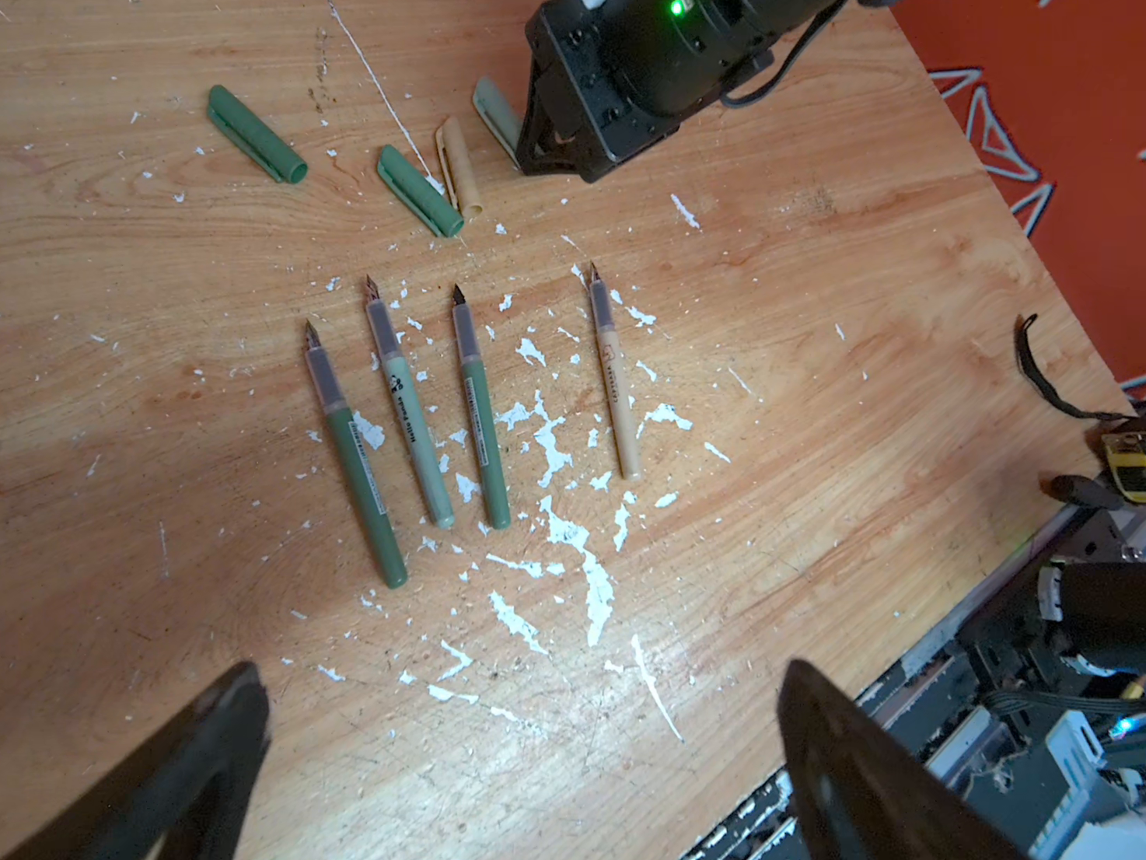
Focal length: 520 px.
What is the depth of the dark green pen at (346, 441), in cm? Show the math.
Physical size ≈ 12.3 cm
Opposite edges: (306, 324), (397, 587)
Apparent size = √((397 − 306)² + (587 − 324)²) = 278 px
Distance from the camera = focal length × physical size / apparent size = 520 × 12.3 / 278 = 23.0 cm
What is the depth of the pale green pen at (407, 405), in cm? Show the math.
Physical size ≈ 12.6 cm
Opposite edges: (367, 278), (446, 528)
Apparent size = √((446 − 367)² + (528 − 278)²) = 262 px
Distance from the camera = focal length × physical size / apparent size = 520 × 12.6 / 262 = 25.0 cm
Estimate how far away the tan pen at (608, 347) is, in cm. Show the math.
Physical size ≈ 12.4 cm
Opposite edges: (592, 264), (635, 480)
Apparent size = √((635 − 592)² + (480 − 264)²) = 220 px
Distance from the camera = focal length × physical size / apparent size = 520 × 12.4 / 220 = 29.3 cm
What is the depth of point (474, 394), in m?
0.27
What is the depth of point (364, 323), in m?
0.27
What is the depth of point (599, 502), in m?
0.28
